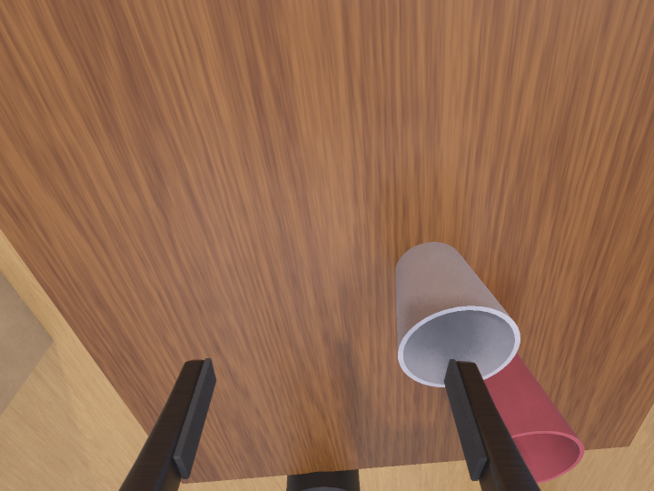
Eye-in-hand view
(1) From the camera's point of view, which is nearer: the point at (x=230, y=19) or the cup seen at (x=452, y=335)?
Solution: The point at (x=230, y=19)
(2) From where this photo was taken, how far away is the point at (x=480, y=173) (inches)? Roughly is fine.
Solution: 10 in
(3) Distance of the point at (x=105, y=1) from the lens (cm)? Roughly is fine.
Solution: 19 cm
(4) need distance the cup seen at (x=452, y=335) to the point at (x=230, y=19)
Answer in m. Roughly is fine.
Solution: 0.23 m
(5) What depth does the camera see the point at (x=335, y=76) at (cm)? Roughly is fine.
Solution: 21 cm
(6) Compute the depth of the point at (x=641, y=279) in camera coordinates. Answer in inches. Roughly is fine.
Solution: 12 in
